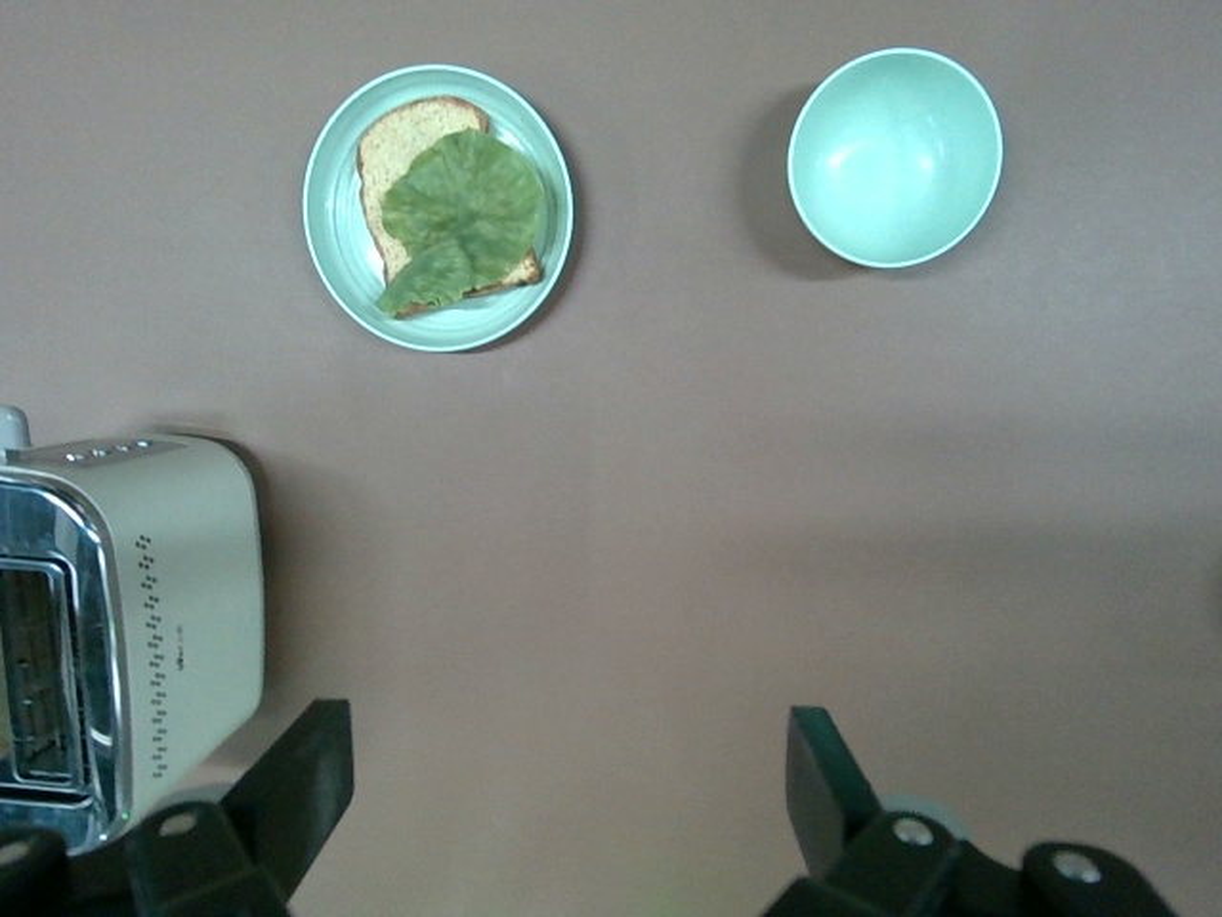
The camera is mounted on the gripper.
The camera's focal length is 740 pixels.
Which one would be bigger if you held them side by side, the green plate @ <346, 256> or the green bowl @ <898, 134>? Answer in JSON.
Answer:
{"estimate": "green plate"}
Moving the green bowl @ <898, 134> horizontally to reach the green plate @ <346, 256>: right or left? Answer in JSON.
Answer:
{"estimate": "left"}
